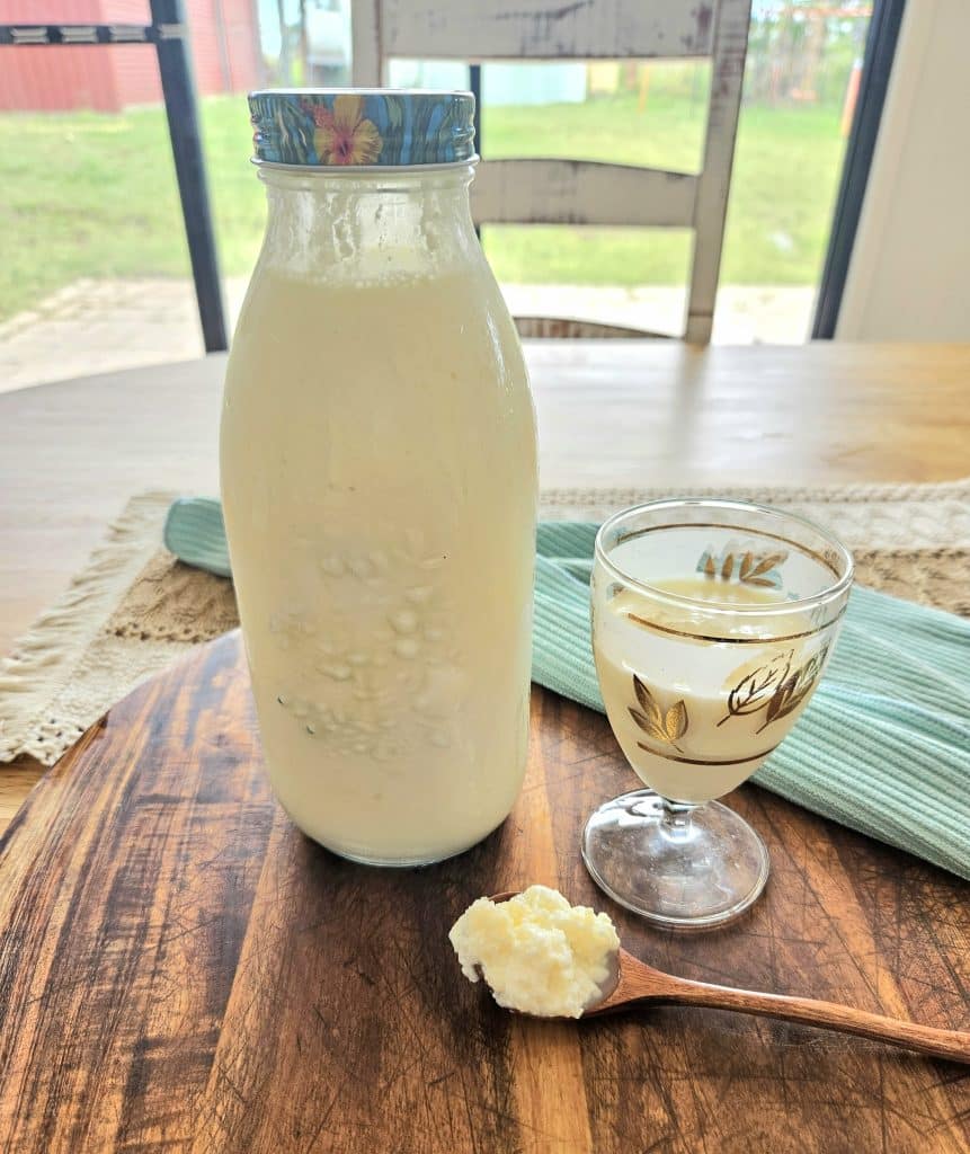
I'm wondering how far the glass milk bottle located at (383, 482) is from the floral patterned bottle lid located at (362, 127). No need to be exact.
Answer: 9 centimetres
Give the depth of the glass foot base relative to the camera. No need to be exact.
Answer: 42 centimetres
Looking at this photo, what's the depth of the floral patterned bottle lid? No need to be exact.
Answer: 32 centimetres
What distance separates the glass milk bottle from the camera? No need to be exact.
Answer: 35 centimetres
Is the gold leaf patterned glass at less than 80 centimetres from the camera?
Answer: yes
